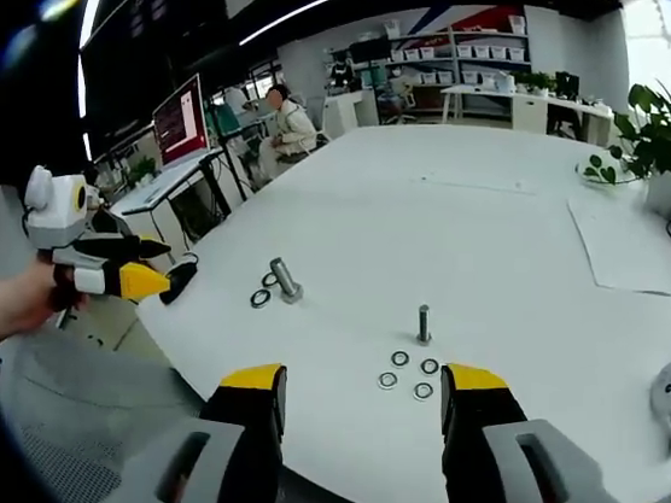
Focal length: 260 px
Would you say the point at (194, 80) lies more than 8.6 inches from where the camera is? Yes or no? Yes
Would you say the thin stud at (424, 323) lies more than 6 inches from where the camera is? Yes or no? Yes
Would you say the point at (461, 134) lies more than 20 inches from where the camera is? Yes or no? Yes
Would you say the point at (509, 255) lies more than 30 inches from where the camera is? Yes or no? No
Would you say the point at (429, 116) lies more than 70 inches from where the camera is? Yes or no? Yes
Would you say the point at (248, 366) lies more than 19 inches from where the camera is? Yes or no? No
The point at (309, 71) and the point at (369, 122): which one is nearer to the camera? The point at (369, 122)
